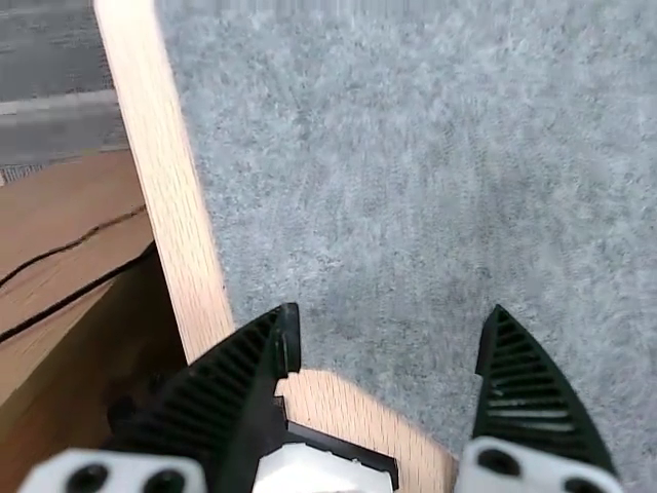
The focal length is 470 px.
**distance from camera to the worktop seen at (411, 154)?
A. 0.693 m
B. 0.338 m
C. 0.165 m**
C. 0.165 m

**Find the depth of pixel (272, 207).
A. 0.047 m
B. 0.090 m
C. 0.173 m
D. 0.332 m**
C. 0.173 m

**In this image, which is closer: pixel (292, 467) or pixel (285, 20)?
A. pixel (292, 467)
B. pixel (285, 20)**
B. pixel (285, 20)

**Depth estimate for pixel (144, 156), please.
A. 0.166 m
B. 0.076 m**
A. 0.166 m

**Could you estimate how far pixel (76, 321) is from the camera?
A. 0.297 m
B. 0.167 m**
A. 0.297 m

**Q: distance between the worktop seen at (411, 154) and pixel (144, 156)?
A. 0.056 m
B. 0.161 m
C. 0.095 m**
C. 0.095 m

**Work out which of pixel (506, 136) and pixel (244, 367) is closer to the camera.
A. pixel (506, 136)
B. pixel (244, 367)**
B. pixel (244, 367)

